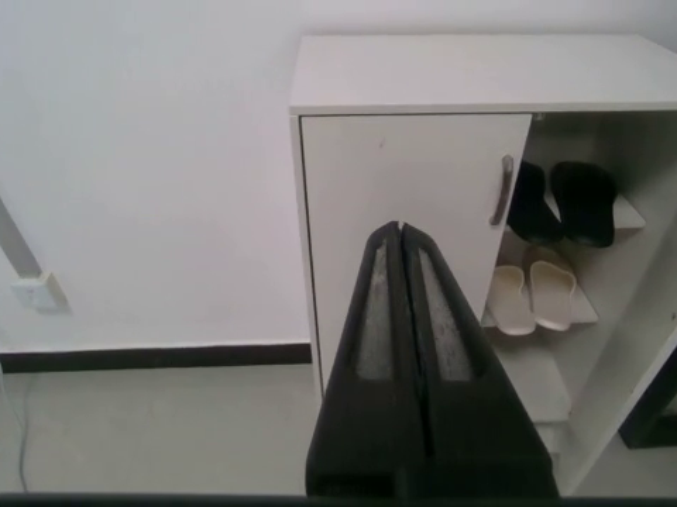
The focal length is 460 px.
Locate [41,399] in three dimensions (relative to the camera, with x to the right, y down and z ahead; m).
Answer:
(-0.723, 0.357, 1.167)

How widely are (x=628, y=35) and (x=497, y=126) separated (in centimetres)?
41.9

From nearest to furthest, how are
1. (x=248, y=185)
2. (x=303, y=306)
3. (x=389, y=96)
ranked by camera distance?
(x=389, y=96), (x=248, y=185), (x=303, y=306)

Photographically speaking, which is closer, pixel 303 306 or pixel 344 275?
pixel 344 275

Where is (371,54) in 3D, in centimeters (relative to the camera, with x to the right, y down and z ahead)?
(4.6, -26.9, 62.8)

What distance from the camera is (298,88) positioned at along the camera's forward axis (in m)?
0.515

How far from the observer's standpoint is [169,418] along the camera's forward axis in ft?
3.675

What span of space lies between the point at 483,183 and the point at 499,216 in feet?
0.174

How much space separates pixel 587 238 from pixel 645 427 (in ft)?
1.885

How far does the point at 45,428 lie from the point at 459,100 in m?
1.172

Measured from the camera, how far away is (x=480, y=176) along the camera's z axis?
0.555 m

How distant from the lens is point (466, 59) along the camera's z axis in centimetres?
60.9

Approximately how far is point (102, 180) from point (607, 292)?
0.947m

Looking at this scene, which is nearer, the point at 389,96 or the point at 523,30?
the point at 389,96

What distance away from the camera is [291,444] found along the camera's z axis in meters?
1.070

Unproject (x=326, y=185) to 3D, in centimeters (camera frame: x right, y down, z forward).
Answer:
(-1.3, -8.0, 54.8)

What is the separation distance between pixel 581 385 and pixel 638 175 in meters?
0.431

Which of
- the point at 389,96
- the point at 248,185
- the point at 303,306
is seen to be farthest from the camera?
the point at 303,306

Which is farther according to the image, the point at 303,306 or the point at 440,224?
the point at 303,306

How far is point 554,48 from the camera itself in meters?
0.659

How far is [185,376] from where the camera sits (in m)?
1.197

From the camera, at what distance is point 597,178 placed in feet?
2.490

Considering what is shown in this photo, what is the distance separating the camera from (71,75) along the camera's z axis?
77.1 centimetres
